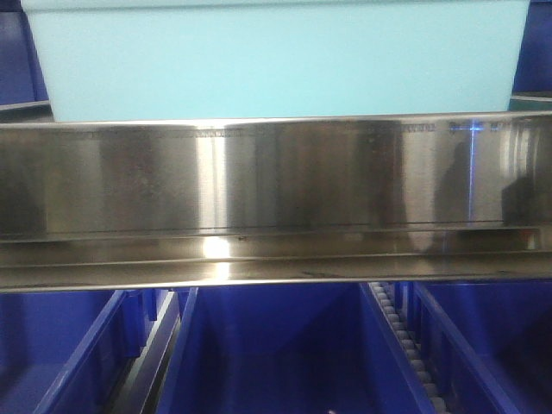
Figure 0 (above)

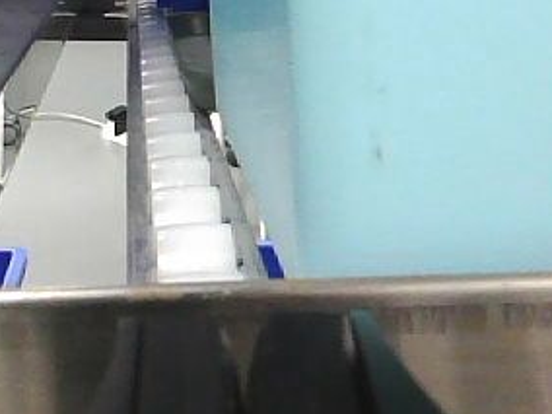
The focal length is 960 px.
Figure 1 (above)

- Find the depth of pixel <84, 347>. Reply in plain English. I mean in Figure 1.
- The camera is 8.3 inches from pixel <84, 347>.
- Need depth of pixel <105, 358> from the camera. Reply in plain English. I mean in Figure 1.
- Somewhere near 8.4 inches.
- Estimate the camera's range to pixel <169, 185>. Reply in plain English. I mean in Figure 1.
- Approximately 14.0 inches.
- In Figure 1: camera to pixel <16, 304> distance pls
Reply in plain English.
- 8.1 inches from the camera.
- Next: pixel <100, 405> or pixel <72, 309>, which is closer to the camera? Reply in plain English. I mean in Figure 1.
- Should be pixel <100, 405>.
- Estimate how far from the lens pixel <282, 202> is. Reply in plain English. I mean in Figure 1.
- The camera is 11.2 inches from pixel <282, 202>.
